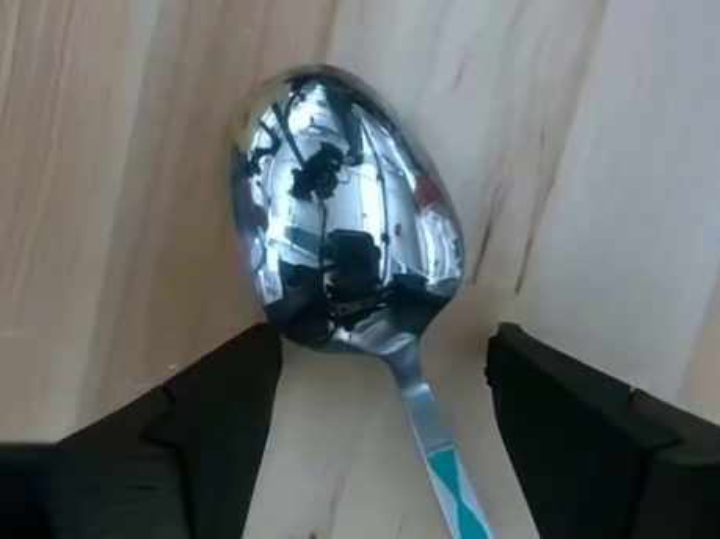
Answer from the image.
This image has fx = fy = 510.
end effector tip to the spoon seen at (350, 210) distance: 3.3 centimetres.
